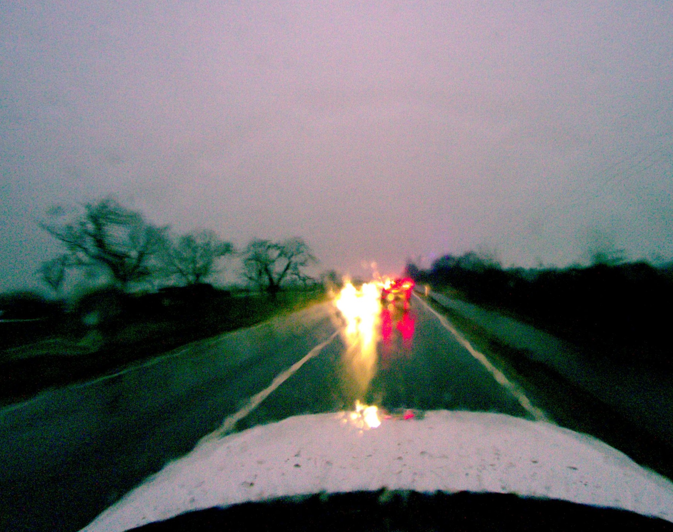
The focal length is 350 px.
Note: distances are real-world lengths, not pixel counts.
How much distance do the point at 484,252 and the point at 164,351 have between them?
2141 cm

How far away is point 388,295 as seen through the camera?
18.7 meters

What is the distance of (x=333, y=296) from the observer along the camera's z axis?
31.9 meters

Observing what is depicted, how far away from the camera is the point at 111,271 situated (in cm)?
3374

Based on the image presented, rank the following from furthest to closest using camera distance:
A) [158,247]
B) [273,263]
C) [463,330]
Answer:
[273,263], [158,247], [463,330]

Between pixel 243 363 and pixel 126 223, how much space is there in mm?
32258

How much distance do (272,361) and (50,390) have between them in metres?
3.69

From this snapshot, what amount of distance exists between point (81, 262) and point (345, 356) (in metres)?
34.2

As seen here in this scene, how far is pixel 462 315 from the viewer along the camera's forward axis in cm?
1381

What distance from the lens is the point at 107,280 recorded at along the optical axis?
33747mm

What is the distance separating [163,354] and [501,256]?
827 inches

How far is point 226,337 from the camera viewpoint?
11178mm

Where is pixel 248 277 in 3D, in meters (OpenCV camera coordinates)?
(-9.99, 1.33, 43.13)

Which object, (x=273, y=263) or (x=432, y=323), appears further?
(x=273, y=263)

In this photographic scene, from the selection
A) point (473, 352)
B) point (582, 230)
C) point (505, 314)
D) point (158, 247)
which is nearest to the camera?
point (473, 352)

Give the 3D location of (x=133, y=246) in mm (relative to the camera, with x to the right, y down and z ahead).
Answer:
(-18180, -1703, 35776)

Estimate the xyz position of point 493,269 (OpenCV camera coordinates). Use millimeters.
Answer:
(10965, 222, 22987)

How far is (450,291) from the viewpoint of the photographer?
131 feet

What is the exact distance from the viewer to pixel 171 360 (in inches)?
338

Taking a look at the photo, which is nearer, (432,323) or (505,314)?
(432,323)

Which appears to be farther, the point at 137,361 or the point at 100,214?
the point at 100,214

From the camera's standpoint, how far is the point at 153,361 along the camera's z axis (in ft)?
26.5

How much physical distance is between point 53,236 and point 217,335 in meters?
28.5
